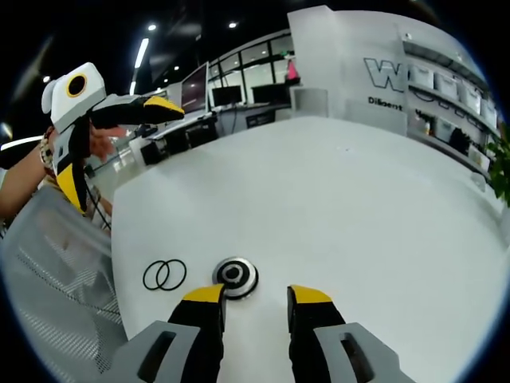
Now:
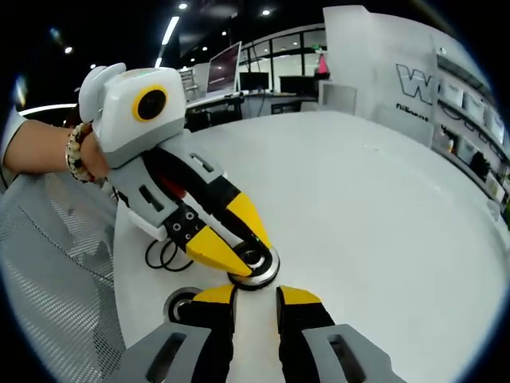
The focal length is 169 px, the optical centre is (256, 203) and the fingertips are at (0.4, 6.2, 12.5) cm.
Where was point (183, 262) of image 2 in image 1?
[177, 280]
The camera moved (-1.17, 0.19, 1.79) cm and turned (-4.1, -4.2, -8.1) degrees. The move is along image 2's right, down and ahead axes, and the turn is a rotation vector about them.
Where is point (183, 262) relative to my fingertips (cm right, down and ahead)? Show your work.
In image 1: (177, 280)
Lens distortion: too large to triangulate
Estimated depth ≈ 14.6 cm
Right of the camera ≈ -7.1 cm
Down from the camera ≈ 5.7 cm
From the fingertips = (right, down, depth) - fingertips = (-7.1, 5.7, 14.6) - (0.4, 6.2, 12.5) = (-7.5, -0.5, 2.1) cm
Would closing now pinch that exact spot? no
